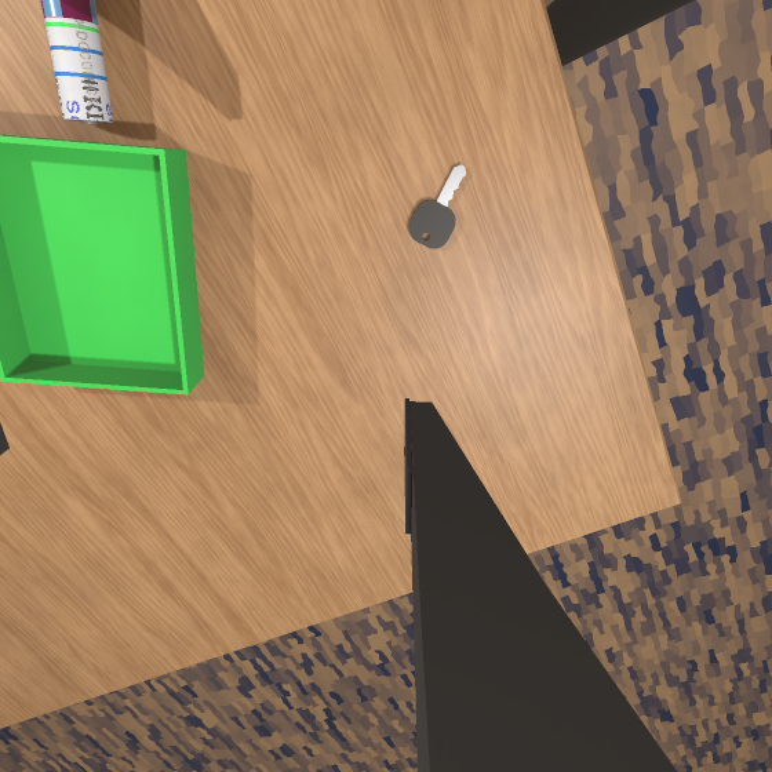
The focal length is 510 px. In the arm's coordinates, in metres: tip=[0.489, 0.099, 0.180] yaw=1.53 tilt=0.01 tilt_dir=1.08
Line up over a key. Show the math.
Key: at (436, 214)
Where the gripper would land: (312, 265)
Gap right in the picture ≈ 0.067 m
Gap up in the picture ≈ 0.027 m
Picture right, in the arm's axes = (cos(yaw), sin(yaw)) = (cos(1.53), sin(1.53)) = (0.041, 0.999)
Picture up, in the arm's axes = (-sin(yaw), cos(yaw)) = (-0.999, 0.041)
Move = gap right × picture right + gap up × picture up = 0.067 × (0.041, 0.999) + 0.027 × (-0.999, 0.041) = (-0.024, 0.068) m
Target = tip + move = (0.489, 0.099) + (-0.024, 0.068) = (0.465, 0.167) m
Length of the move = √((-0.024)² + 0.068²) = 0.072 m
Lined up to begin with (within 0.02 m)? 0.072 ≥ 0.02, so no
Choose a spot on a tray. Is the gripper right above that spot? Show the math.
Tray: at (97, 266)
Where the gripper would land: (312, 265)
Gap right in the picture ≈ -0.117 m
Gap up in the picture ≈ 0.000 m
Picture right, in the arm's axes = (cos(yaw), sin(yaw)) = (cos(1.53), sin(1.53)) = (0.041, 0.999)
Picture up, in the arm's axes = (-sin(yaw), cos(yaw)) = (-0.999, 0.041)
Move = gap right × picture right + gap up × picture up = -0.117 × (0.041, 0.999) + 0.000 × (-0.999, 0.041) = (-0.005, -0.117) m
Target = tip + move = (0.489, 0.099) + (-0.005, -0.117) = (0.484, -0.018) m
Length of the move = √((-0.005)² + (-0.117)²) = 0.117 m
Lined up (within 0.02 m)? 0.117 ≥ 0.02, so no
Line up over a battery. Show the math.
Battery: at (77, 59)
Where the gripper would land: (312, 265)
Gap right in the picture ≈ -0.095 m
Gap up in the picture ≈ 0.094 m
Picture right, in the arm's axes = (cos(yaw), sin(yaw)) = (cos(1.53), sin(1.53)) = (0.041, 0.999)
Picture up, in the arm's axes = (-sin(yaw), cos(yaw)) = (-0.999, 0.041)
Move = gap right × picture right + gap up × picture up = -0.095 × (0.041, 0.999) + 0.094 × (-0.999, 0.041) = (-0.098, -0.091) m
Target = tip + move = (0.489, 0.099) + (-0.098, -0.091) = (0.391, 0.008) m
Length of the move = √((-0.098)² + (-0.091)²) = 0.134 m
Lined up to begin with (within 0.02 m)? 0.134 ≥ 0.02, so no
